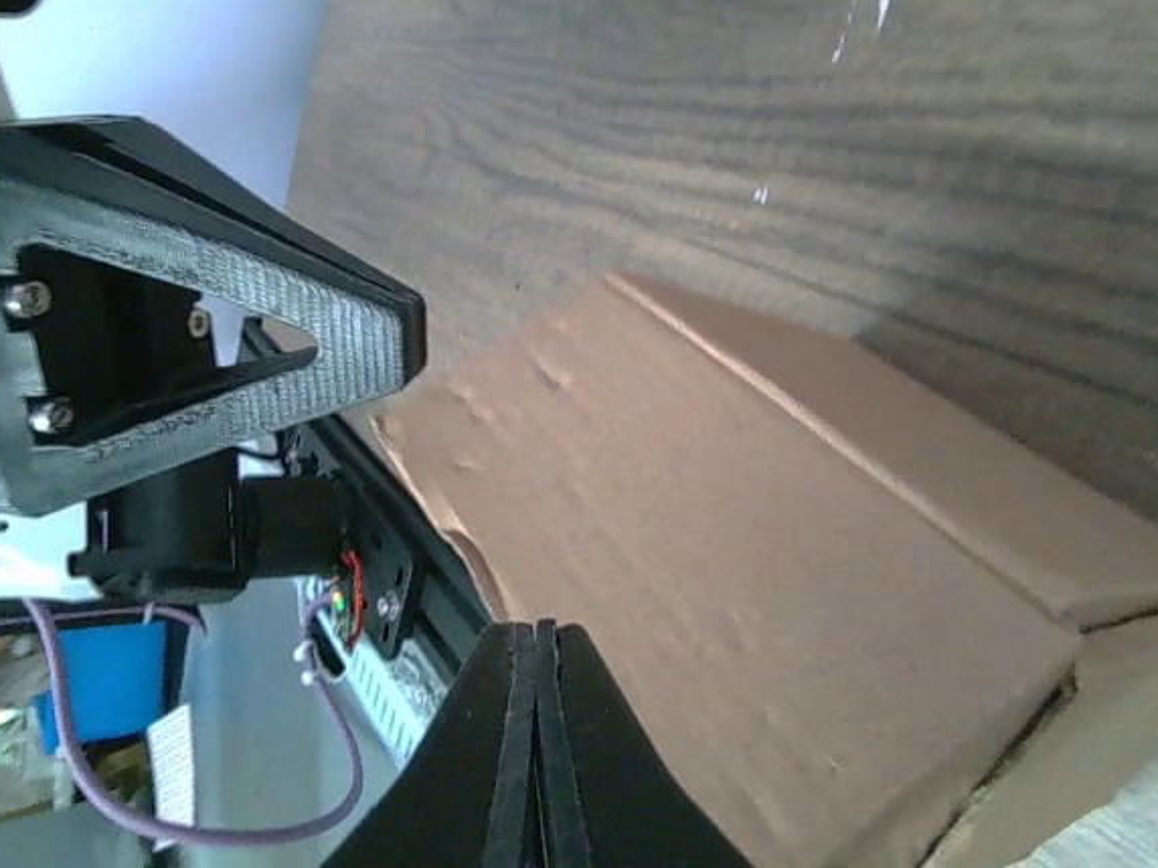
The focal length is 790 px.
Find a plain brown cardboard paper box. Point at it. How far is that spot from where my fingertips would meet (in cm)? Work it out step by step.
Where the fingertips would meet: at (533, 667), depth ≈ 9.5 cm
Plain brown cardboard paper box: at (833, 585), depth ≈ 11.3 cm
Forward = object depth − fingertip depth = 11.3 − 9.5 = 1.8 cm
Right of the fingertips ≈ 4.3 cm
Down from the fingertips ≈ -0.5 cm
Straight-line distance = √(forward² + right² + down²) = √(1.8² + 4.3² + (-0.5)²) = 4.7 cm
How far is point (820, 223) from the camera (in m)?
0.243
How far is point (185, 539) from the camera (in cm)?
40.5
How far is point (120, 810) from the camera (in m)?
0.344
